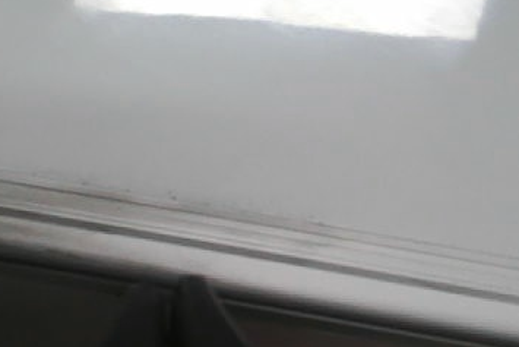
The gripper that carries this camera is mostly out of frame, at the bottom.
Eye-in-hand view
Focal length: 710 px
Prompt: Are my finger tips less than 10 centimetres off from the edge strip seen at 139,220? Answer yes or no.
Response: yes

